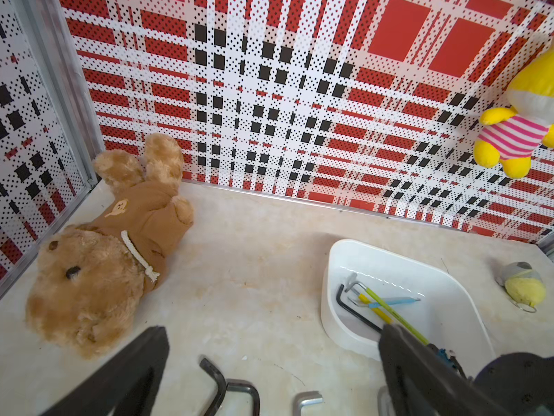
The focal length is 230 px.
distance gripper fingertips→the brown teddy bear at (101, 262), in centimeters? The gap is 26.1 cm.
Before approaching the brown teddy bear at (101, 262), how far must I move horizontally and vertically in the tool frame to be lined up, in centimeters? It's 19.6 cm left and 8.7 cm down.
